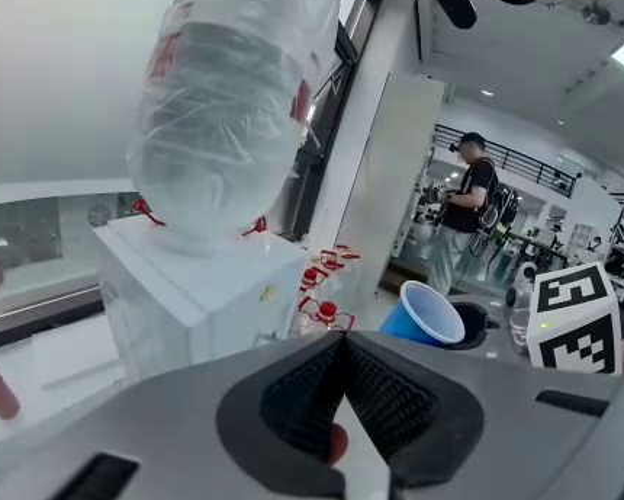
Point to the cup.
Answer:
(431, 314)

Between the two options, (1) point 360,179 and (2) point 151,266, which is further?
(1) point 360,179

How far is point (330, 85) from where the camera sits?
53.45 inches

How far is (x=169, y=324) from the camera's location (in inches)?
8.70

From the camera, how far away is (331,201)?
157.8cm

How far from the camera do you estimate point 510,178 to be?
200.36 inches

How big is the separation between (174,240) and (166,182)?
100 mm

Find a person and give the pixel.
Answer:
(468, 191)

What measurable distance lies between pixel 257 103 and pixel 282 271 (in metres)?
0.24

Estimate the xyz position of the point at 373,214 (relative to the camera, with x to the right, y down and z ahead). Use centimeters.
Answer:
(42.9, -24.7, 147.2)

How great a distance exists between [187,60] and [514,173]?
8485 mm

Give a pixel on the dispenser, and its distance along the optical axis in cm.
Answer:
(200,287), 25.7 cm

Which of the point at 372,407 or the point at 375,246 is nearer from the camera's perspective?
the point at 372,407

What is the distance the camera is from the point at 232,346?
11.77 inches

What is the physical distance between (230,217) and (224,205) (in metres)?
0.02

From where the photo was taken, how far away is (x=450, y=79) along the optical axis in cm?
188.9

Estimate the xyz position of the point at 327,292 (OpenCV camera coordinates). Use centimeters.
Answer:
(7.6, 22.4, 114.2)

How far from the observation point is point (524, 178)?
4853 millimetres

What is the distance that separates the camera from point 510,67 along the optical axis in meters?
1.34
